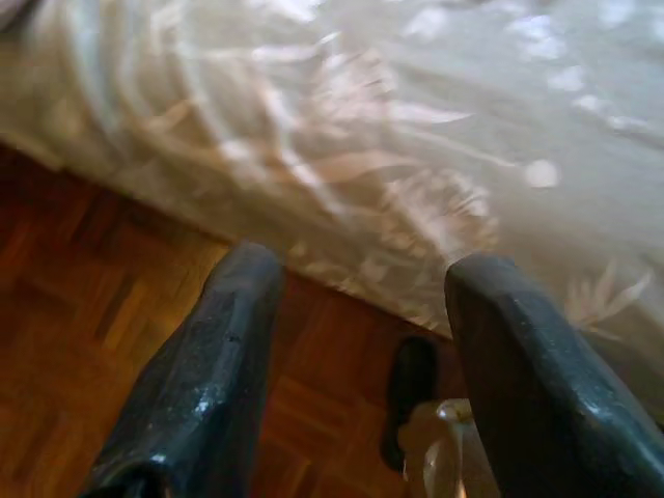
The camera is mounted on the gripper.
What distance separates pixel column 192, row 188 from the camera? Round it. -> 15 inches
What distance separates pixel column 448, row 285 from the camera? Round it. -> 4 inches
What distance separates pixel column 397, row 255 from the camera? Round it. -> 13 inches
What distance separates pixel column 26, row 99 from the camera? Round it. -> 14 inches
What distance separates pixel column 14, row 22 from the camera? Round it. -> 12 inches
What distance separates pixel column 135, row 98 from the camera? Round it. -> 12 inches
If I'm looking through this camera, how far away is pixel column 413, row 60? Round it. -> 11 inches
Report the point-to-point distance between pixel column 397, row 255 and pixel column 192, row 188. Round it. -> 8 inches
